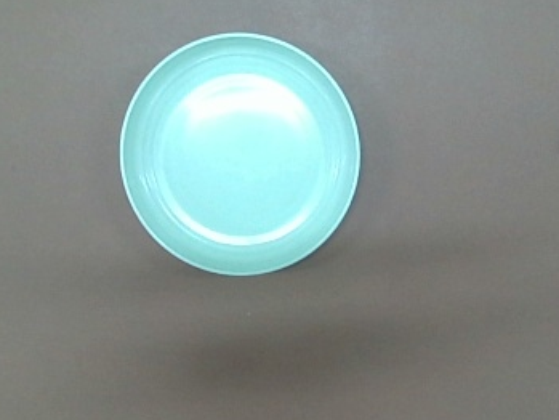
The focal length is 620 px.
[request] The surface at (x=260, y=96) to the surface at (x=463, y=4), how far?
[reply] 183 mm
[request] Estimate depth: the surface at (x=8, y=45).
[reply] 527 mm
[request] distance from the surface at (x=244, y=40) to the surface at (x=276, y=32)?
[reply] 35 mm
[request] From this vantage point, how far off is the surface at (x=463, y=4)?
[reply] 522 mm
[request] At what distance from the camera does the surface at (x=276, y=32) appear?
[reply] 526 mm
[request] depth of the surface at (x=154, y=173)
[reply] 528 mm
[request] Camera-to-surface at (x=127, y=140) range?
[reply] 512 mm
